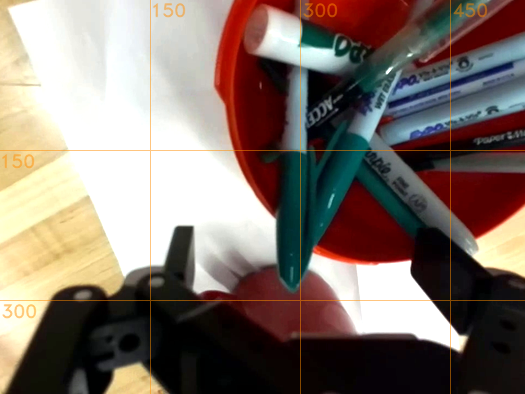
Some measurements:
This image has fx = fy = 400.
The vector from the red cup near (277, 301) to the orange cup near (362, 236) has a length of 2.9 inches.
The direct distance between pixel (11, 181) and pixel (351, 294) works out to 8.8 inches.
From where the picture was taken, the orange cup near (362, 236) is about 7.0 inches away.
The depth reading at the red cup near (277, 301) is 8.9 inches.
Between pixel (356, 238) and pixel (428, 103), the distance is 2.5 inches.
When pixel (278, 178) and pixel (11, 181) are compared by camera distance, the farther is pixel (11, 181).
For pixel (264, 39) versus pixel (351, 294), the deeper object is pixel (351, 294).
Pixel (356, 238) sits 7.0 inches from the camera.
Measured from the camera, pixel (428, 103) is 6.7 inches away.
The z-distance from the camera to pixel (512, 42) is 6.0 inches.
